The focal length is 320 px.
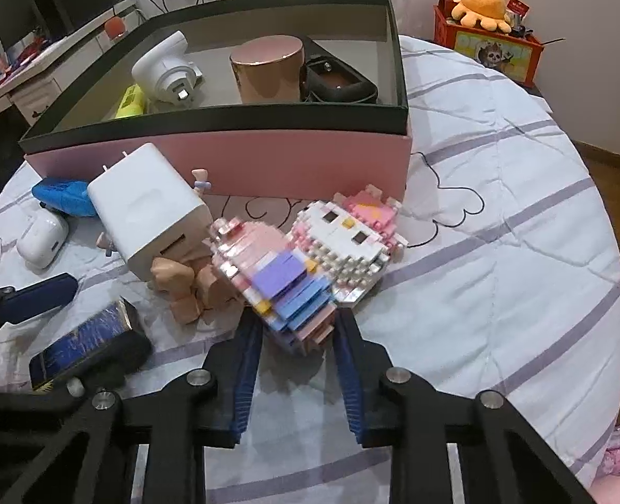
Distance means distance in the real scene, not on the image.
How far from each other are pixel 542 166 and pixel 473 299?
0.115 meters

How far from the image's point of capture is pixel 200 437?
0.065 m

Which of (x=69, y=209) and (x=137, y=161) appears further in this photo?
(x=69, y=209)

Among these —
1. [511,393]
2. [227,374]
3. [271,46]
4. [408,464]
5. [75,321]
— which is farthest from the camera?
[271,46]

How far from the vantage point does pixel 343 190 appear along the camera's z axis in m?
0.160

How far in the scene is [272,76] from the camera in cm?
16.2

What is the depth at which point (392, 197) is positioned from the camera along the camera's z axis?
15.3 centimetres

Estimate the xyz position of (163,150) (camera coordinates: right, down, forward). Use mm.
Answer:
(-79, -54, 153)

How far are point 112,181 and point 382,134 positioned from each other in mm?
119

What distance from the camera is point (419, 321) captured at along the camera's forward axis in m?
0.129

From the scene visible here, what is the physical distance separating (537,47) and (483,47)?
0.596 feet

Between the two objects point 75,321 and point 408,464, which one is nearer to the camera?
point 408,464

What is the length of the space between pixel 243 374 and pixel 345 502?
2.69 inches

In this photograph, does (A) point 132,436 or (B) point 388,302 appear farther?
(B) point 388,302

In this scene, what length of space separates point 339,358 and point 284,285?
32mm

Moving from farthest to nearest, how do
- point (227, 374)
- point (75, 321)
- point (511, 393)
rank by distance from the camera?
1. point (75, 321)
2. point (511, 393)
3. point (227, 374)

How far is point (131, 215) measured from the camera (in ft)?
0.365

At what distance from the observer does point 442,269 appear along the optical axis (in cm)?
14.0

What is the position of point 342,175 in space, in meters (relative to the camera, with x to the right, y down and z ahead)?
(0.016, -0.037, 0.151)

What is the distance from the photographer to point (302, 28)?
0.904 feet

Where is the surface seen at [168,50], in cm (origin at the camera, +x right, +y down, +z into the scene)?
(-11.4, -16.3, 20.3)

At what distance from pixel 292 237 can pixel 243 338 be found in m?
0.051

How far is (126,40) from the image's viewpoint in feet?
0.823
